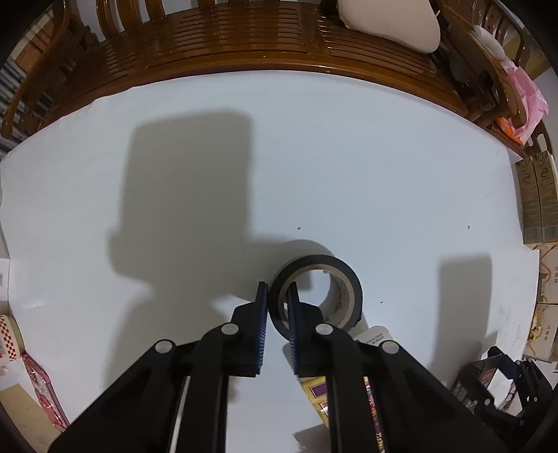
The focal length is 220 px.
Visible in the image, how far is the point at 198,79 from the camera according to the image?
139 mm

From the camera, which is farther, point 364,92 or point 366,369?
point 364,92

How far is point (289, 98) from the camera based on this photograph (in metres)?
0.140

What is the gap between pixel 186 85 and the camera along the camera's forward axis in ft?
0.451

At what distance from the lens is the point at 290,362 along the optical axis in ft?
0.402

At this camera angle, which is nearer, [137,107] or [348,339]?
[348,339]

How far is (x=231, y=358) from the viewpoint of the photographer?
68 mm

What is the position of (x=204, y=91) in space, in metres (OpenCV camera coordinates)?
(-0.059, -0.116, 0.138)

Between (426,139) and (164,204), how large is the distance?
8.70 inches

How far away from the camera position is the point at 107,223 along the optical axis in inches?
4.88

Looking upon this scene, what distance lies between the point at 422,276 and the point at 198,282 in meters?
0.159

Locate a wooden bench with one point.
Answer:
(243, 38)

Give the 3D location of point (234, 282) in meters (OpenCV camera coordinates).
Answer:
(-0.026, 0.029, 0.126)

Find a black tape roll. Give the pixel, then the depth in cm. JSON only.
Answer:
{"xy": [315, 291], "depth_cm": 12.8}

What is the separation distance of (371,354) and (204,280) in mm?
101

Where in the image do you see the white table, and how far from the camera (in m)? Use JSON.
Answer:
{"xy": [348, 156], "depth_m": 0.138}

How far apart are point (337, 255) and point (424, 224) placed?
79 millimetres

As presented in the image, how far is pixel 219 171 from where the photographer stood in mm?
132

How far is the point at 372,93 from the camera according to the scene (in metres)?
0.146

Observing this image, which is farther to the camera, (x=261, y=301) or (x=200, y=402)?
(x=261, y=301)
